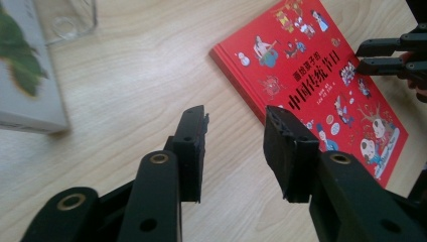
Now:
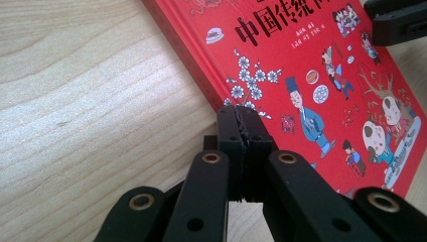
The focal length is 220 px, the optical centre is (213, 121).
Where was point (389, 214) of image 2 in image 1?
on the gripper
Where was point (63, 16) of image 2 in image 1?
[173, 94]
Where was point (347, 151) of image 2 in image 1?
hidden
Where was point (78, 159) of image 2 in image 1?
hidden
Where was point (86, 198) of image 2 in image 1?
hidden
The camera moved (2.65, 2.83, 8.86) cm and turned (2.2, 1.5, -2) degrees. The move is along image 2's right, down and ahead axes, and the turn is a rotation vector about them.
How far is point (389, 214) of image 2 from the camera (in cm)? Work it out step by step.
In image 1: it moves with the camera, so can't triangulate
Depth by eye ≈ 5.1 cm
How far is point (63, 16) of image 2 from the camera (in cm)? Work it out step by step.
In image 1: (173, 94)
Lens distortion: small
Corrected for the turn = (173, 94) rotated by (-2.2, -1.5, 2) degrees = (168, 101)
Shift in x = 168 − 63 = 105 px
Pixels from centre = 168 − 213 = -45 px
Depth = (focal length × move right − pixels from centre × move ahead) ÷ shift = (220 × 2.65 − (-45) × 8.86) ÷ 105 = (583 − (-398.7)) ÷ 105 = 981.7 ÷ 105 = 9.3 cm
